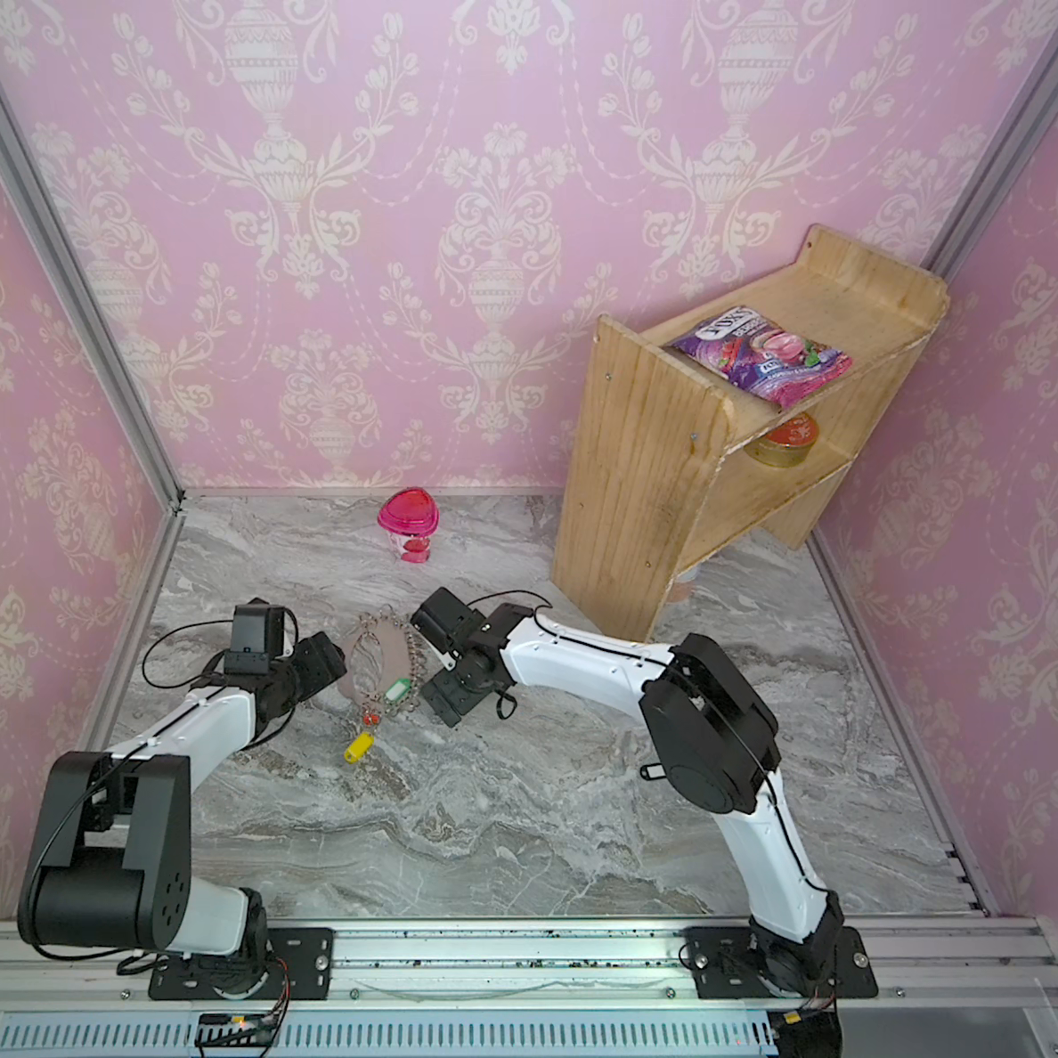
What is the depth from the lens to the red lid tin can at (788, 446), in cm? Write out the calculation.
Real span ≈ 10.1 cm
Edges: (757, 463), (818, 428)
Span in the image = sqrt((818 - 757)^2 + (463 - 428)^2) = 70 px
Focal length ≈ 660 px
Depth = focal length * real span / span in the image = 660 * 10.1 / 70 = 95.2 cm
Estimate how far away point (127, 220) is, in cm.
89.9
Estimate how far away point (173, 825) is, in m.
0.458
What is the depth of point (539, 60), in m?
0.757
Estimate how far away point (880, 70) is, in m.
0.761
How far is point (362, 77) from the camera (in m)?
0.775
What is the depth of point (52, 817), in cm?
45.2
